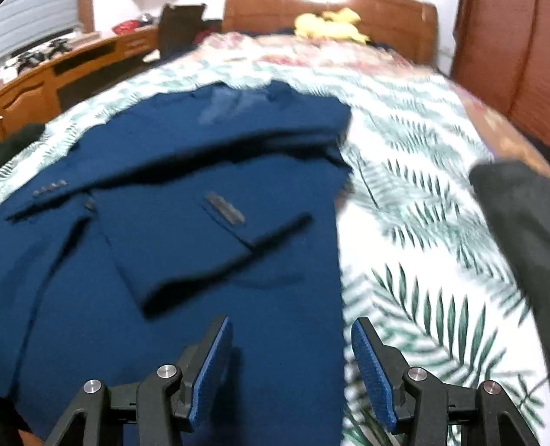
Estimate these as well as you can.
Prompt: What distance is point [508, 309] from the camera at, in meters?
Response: 0.139 m

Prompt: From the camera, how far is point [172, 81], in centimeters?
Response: 66.8 cm

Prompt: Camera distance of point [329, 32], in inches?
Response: 50.8 in

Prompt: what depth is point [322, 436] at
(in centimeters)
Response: 8.9 cm

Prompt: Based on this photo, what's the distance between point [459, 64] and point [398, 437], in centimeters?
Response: 174.5 cm

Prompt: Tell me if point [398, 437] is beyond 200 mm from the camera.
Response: nope

